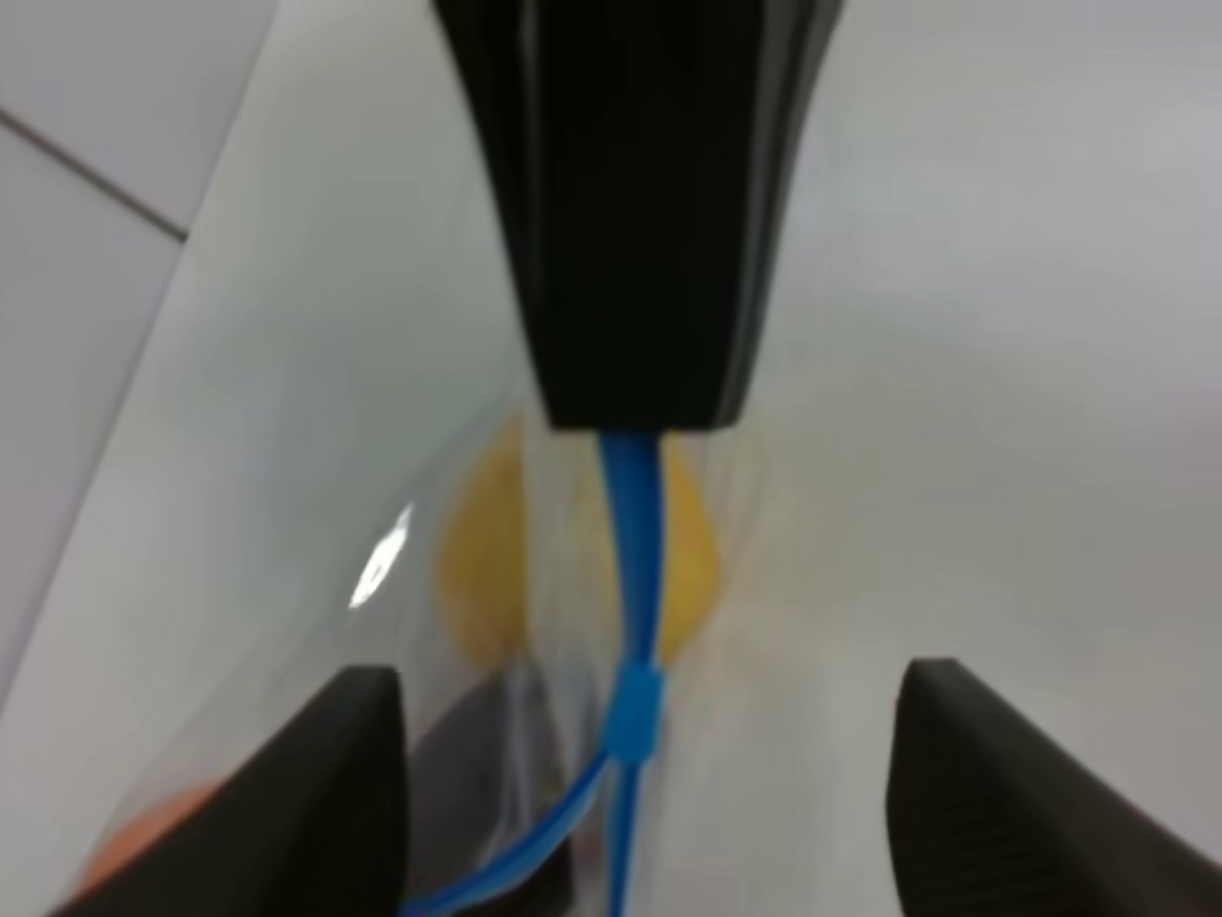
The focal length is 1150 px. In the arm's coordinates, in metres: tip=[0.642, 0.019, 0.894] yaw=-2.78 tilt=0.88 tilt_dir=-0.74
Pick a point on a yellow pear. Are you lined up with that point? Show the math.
Yellow pear: at (482, 553)
Going straight down, the gripper lands at: (1005, 827)
Error right in the image ≈ -0.145 m
Error up in the image ≈ 0.086 m
Image right, in the arm's axes = (cos(yaw), sin(yaw)) = (cos(-2.78), sin(-2.78)) = (-0.935, -0.354)
Image up, in the arm's axes = (-sin(yaw), cos(yaw)) = (0.354, -0.935)
Move = error right × image right + error up × image up = -0.145 × (-0.935, -0.354) + 0.086 × (0.354, -0.935) = (0.166, -0.029) m
Goal = tip + move = (0.642, 0.019) + (0.166, -0.029) = (0.808, -0.010) m
Length of the move = √(0.166² + (-0.029)²) = 0.169 m
Lined up (within 0.02 m)? 0.169 ≥ 0.02, so no
